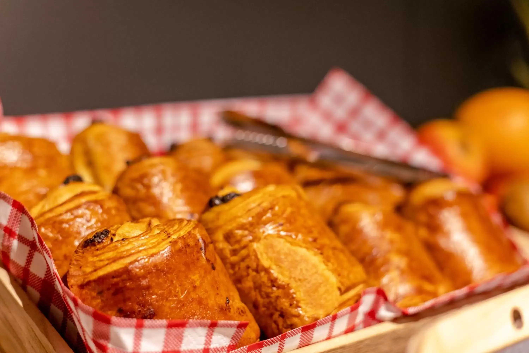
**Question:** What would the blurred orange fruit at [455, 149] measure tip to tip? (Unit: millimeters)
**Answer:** 73 millimeters

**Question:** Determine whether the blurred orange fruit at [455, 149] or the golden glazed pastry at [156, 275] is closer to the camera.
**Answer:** the golden glazed pastry

